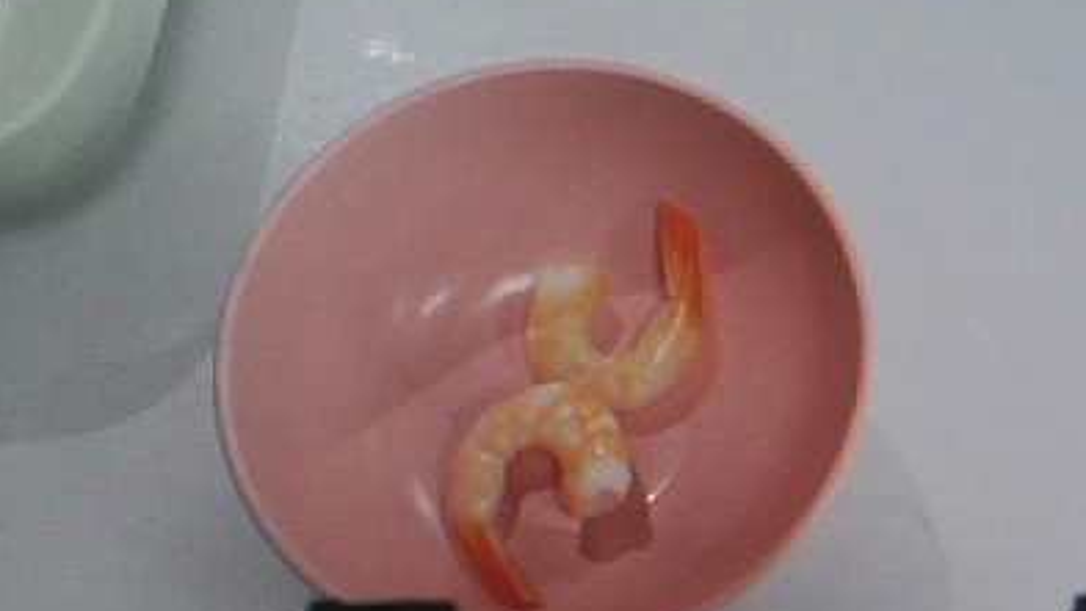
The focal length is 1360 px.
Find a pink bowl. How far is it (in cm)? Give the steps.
Position in the image: (374, 313)
Edges: (253, 240), (842, 472)
Apparent size = sqrt((842 - 253)**2 + (472 - 240)**2) = 633 px
Physical size ~ 13.3 cm
Distance from the camera = focal length * physical size / apparent size = 1360 * 13.3 / 633 = 28.6 cm
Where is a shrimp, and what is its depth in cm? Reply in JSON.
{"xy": [565, 418], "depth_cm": 31.8}
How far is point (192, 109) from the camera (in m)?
0.372
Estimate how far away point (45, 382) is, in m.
0.340
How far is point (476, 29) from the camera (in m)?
0.385
